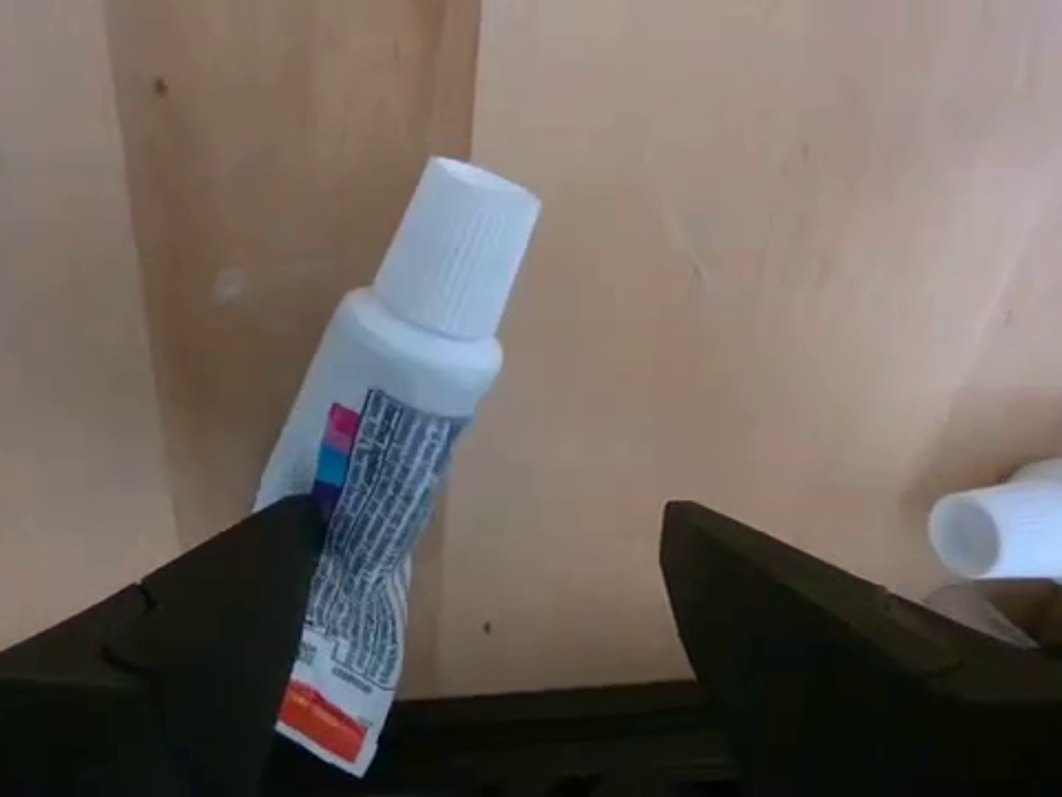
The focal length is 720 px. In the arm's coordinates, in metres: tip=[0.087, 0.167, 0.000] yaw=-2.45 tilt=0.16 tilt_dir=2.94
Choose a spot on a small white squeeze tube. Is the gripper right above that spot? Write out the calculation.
Small white squeeze tube: at (397, 446)
Where the gripper would land: (485, 475)
Gap right in the picture ≈ -0.016 m
Gap up in the picture ≈ 0.018 m
Picture right, in the arm's axes = (cos(yaw), sin(yaw)) = (cos(-2.45), sin(-2.45)) = (-0.770, -0.638)
Picture up, in the arm's axes = (-sin(yaw), cos(yaw)) = (0.638, -0.770)
Move = gap right × picture right + gap up × picture up = -0.016 × (-0.770, -0.638) + 0.018 × (0.638, -0.770) = (0.024, -0.004) m
Goal = tip + move = (0.087, 0.167) + (0.024, -0.004) = (0.111, 0.163) m
Distance to move = √(0.024² + (-0.004)²) = 0.024 m
Lined up (within 0.02 m)? 0.024 ≥ 0.02, so no
